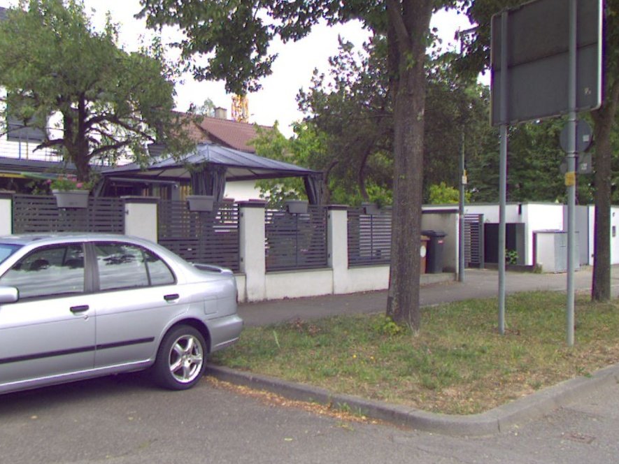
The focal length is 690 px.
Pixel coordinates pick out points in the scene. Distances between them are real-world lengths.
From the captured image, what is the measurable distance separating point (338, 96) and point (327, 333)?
9.04 metres

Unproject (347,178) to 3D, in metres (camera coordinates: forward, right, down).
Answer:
(21.44, 1.05, -1.56)

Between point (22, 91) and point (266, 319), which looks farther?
point (22, 91)

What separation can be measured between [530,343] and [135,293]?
4.75m

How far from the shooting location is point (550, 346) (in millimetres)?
8228

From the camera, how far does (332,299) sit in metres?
13.0

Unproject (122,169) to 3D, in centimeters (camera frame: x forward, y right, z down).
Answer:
(1397, -387, -125)

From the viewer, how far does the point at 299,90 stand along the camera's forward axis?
1687cm

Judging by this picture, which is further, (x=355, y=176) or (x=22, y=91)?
(x=355, y=176)

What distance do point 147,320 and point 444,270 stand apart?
1268 cm

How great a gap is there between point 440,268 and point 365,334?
9.90m

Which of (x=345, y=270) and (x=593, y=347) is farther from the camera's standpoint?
(x=345, y=270)

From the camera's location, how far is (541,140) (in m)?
44.8

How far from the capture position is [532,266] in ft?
73.6

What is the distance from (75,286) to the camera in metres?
5.56

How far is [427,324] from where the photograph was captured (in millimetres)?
9753

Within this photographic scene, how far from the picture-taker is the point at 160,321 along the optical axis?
19.5 ft

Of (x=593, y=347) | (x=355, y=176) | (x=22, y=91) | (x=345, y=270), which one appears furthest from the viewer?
(x=355, y=176)

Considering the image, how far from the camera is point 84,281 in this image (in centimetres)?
552

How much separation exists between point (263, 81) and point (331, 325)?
4720mm

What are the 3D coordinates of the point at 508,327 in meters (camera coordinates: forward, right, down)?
(9.69, 2.53, 1.19)

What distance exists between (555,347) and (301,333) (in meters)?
2.78

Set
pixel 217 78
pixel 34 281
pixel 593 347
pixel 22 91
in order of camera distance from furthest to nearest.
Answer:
pixel 217 78, pixel 22 91, pixel 593 347, pixel 34 281
